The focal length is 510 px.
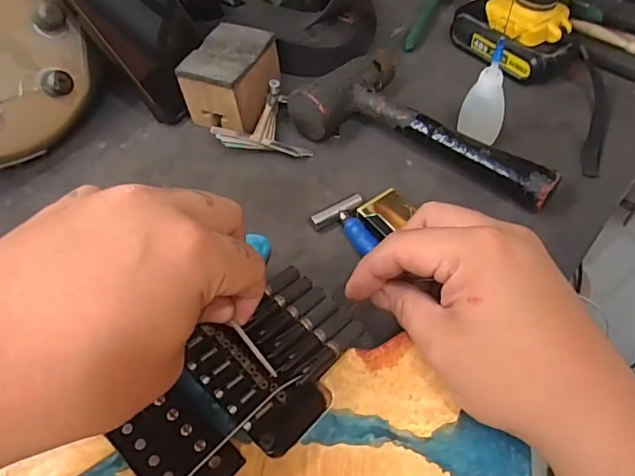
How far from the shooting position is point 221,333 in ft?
0.874

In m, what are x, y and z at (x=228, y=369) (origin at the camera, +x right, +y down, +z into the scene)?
(-0.044, 0.065, 0.258)

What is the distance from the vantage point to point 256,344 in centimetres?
26.4

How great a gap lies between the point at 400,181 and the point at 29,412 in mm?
288

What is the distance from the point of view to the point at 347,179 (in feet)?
1.295

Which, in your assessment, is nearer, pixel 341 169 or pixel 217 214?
pixel 217 214

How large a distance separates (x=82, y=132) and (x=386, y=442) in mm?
354

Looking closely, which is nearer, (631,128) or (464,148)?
(464,148)

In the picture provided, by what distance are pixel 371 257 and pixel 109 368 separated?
0.137 m

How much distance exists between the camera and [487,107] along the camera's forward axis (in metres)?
0.385

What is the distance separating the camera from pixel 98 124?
0.448m

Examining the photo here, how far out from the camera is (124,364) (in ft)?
0.586

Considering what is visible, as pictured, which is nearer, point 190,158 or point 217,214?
point 217,214

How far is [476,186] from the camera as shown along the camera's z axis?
15.15 inches

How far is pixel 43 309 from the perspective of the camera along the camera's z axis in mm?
170

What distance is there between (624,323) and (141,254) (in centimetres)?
78.9

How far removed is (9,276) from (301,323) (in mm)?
138

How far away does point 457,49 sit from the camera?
1.577 feet

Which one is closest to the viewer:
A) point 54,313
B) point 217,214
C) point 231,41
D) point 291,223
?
point 54,313

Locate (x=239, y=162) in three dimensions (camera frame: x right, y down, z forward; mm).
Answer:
(-62, -61, 412)

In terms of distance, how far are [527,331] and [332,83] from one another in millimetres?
267

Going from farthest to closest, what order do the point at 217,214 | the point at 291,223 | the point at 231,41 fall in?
the point at 231,41
the point at 291,223
the point at 217,214

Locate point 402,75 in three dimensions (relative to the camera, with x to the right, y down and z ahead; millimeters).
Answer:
(79, -151, 468)
